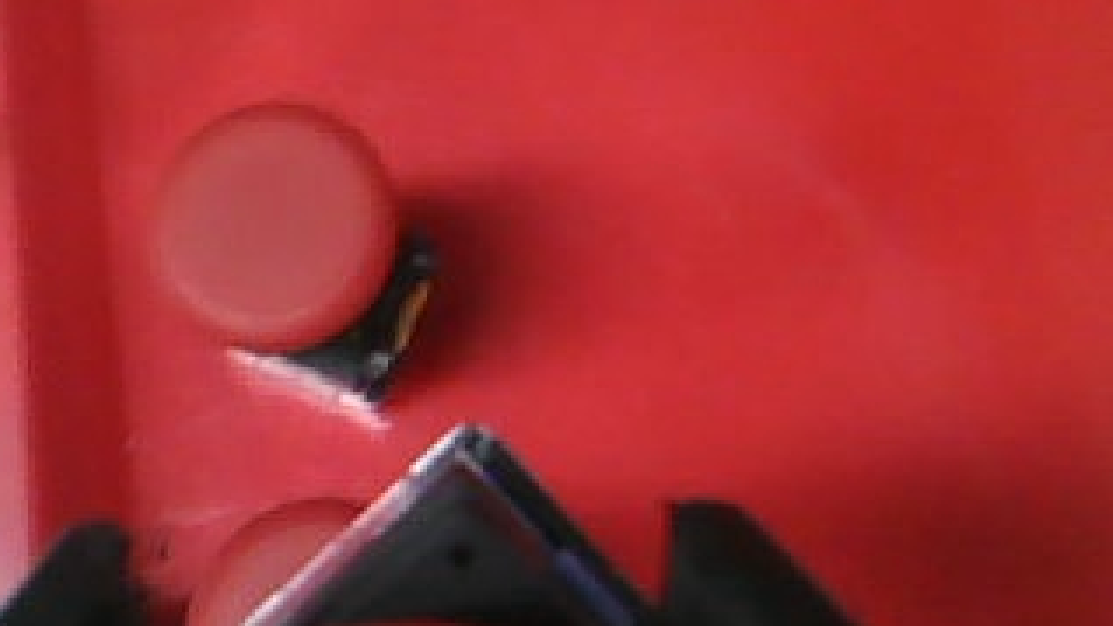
Carrying the red button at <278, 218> to the red tray at <915, 36> means a horizontal move to the right in the frame.
The way the red tray at <915, 36> must go, vertically in the frame, to land at the red button is down.
